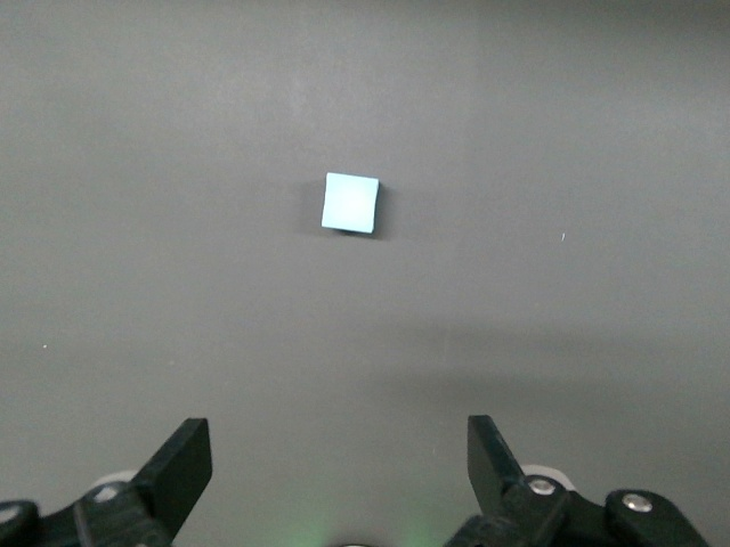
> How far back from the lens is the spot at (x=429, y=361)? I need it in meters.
0.598 meters
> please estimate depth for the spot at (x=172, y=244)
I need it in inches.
23.2 inches
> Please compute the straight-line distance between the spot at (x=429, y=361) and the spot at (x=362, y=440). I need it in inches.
5.9 inches
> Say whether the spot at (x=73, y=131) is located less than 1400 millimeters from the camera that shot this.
yes
